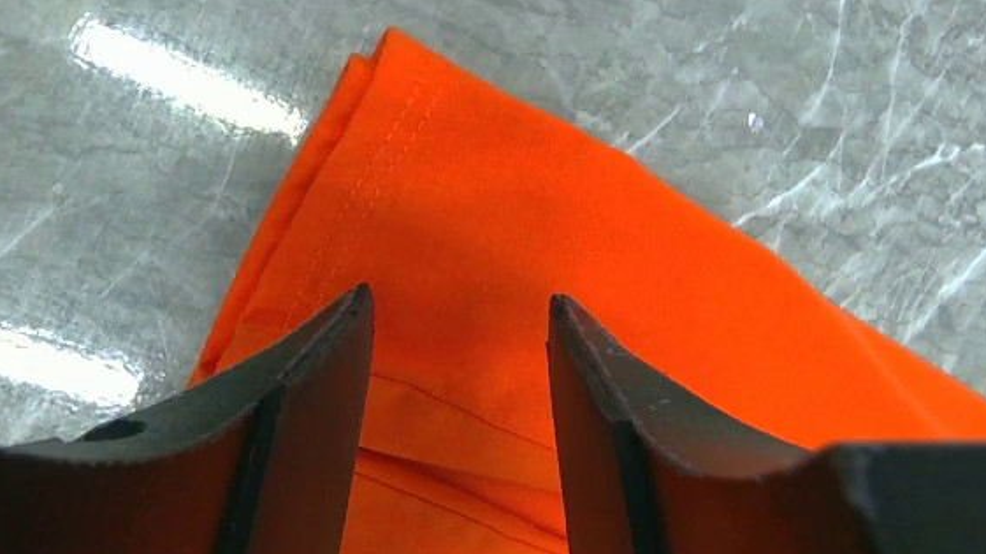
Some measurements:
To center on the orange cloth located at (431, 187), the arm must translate left.
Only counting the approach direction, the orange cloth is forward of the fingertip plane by 0.056 meters.
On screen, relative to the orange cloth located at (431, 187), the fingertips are lower.
